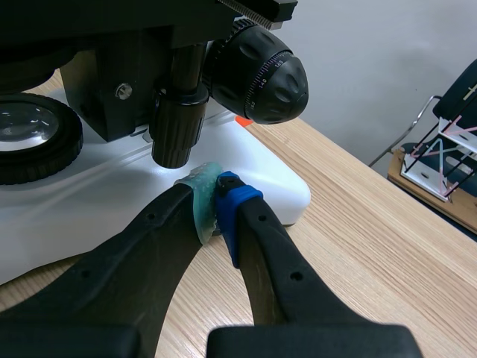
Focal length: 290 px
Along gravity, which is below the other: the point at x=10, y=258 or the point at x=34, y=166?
The point at x=10, y=258.
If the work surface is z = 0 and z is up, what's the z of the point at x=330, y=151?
0 mm.
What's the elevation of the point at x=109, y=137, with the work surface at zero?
77 mm.
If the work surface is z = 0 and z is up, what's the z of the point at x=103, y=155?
71 mm.
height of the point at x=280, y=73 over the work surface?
138 mm.
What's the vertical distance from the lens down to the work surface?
209 mm.
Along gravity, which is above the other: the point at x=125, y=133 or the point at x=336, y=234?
The point at x=125, y=133.
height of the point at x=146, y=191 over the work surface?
58 mm.
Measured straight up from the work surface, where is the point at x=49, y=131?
87 mm.
